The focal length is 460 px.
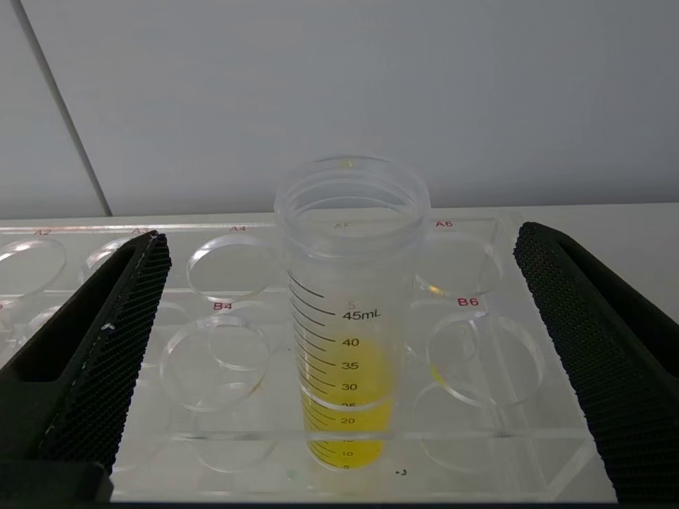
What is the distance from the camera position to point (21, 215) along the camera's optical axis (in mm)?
291

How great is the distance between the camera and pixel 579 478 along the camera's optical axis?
0.566 ft

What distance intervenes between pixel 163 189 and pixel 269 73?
101 millimetres

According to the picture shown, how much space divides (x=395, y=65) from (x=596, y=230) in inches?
5.88

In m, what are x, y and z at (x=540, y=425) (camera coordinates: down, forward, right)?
(0.068, 0.187, 0.079)

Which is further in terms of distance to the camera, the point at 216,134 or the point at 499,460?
the point at 216,134

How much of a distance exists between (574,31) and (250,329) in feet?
0.707

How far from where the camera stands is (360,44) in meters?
0.233

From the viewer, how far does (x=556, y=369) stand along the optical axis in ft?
0.676

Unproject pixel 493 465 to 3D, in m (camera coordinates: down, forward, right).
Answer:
(0.077, 0.171, 0.056)

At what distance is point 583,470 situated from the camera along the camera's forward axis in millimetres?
175

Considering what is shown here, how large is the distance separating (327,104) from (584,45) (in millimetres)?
133

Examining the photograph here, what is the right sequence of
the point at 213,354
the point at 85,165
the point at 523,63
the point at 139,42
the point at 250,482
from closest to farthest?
the point at 250,482
the point at 213,354
the point at 139,42
the point at 523,63
the point at 85,165

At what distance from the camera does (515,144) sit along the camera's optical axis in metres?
0.278

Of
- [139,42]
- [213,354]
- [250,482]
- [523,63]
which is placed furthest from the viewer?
[523,63]

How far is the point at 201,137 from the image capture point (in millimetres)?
261

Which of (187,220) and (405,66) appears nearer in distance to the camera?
(405,66)

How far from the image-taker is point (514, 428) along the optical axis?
0.184 metres

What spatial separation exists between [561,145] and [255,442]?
23.8 cm

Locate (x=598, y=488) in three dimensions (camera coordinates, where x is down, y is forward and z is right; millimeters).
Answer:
(84, 170, 92)

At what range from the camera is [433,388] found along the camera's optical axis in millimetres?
187

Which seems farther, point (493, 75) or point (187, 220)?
point (187, 220)

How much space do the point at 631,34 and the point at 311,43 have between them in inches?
6.28
